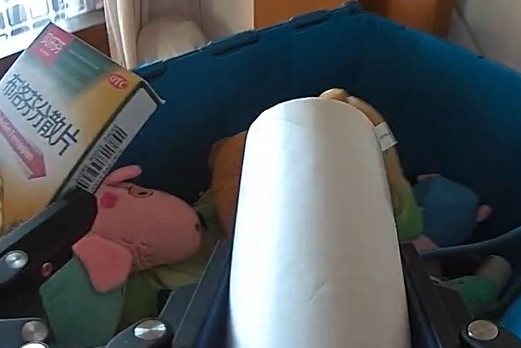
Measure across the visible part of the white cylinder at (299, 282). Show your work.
Physical span ≈ 4.3 cm
Edge pixels: (229, 282), (405, 283)
Span in pixels = √((405 - 229)² + (283 - 282)²) = 176 px
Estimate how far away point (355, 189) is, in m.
0.108
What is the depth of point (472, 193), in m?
0.503
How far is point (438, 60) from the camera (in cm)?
49.4
